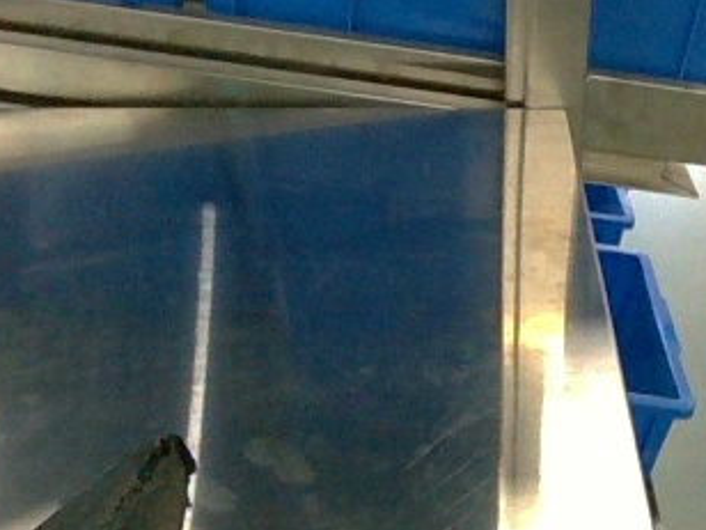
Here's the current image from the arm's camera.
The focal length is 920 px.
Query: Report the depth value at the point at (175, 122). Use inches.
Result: The point at (175, 122) sits about 29.5 in away.
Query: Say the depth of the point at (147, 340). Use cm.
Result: Looks like 49.2 cm.
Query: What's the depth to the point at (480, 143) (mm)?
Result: That's 689 mm.
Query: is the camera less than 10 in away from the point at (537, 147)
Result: no
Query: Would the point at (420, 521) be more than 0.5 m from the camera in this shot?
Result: no
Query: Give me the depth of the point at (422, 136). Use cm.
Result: Looks like 70.2 cm.
